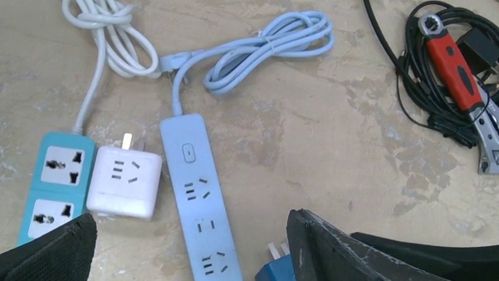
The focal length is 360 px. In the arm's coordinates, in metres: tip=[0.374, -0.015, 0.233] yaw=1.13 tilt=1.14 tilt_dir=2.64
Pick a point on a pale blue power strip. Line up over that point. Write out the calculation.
Pale blue power strip: pixel (212, 253)
Spot straight below the gripper: (175, 244)
Error right in the image ≈ 0.033 m
Error up in the image ≈ -0.009 m
Image right, in the arm's axes = (cos(yaw), sin(yaw)) = (cos(1.13), sin(1.13)) = (0.427, 0.904)
Image up, in the arm's axes = (-sin(yaw), cos(yaw)) = (-0.904, 0.427)
Move = error right * image right + error up * image up = 0.033 * (0.427, 0.904) + (-0.009) * (-0.904, 0.427) = (0.022, 0.026) m
Target = tip + move = (0.374, -0.015) + (0.022, 0.026) = (0.396, 0.011) m
Distance to move = sqrt(0.022^2 + 0.026^2) = 0.034 m
Lined up to begin with (within 0.02 m)? 0.034 >= 0.02, so no
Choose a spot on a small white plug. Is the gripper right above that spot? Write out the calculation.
Small white plug: pixel (124, 186)
Spot straight below the gripper: (175, 244)
Error right in the image ≈ -0.048 m
Error up in the image ≈ 0.044 m
Image right, in the arm's axes = (cos(yaw), sin(yaw)) = (cos(1.13), sin(1.13)) = (0.427, 0.904)
Image up, in the arm's axes = (-sin(yaw), cos(yaw)) = (-0.904, 0.427)
Move = error right * image right + error up * image up = -0.048 * (0.427, 0.904) + 0.044 * (-0.904, 0.427) = (-0.060, -0.025) m
Target = tip + move = (0.374, -0.015) + (-0.060, -0.025) = (0.314, -0.040) m
Distance to move = sqrt((-0.060)^2 + (-0.025)^2) = 0.065 m
Lined up (within 0.02 m)? 0.065 >= 0.02, so no
